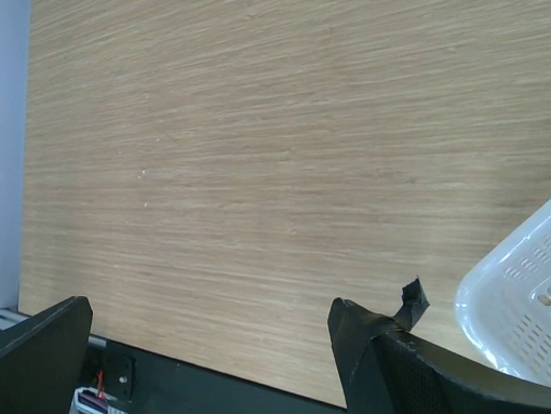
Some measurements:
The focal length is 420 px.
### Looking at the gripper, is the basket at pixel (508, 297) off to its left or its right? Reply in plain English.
To grasp the basket, the jaws have to slide right.

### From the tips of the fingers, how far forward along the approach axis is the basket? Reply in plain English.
For the fingertips to be even with the basket, the arm must advance 10.1 centimeters.

